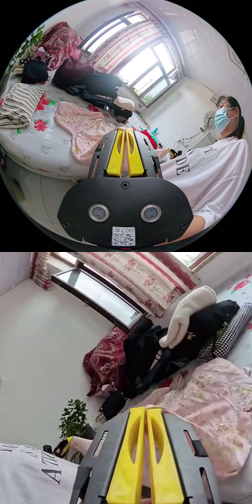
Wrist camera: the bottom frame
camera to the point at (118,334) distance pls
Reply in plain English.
The point at (118,334) sits about 7.0 ft away.
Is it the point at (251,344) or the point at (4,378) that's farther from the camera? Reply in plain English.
The point at (4,378) is the farther one.
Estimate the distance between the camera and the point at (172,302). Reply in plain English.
The camera is 6.1 ft from the point at (172,302).
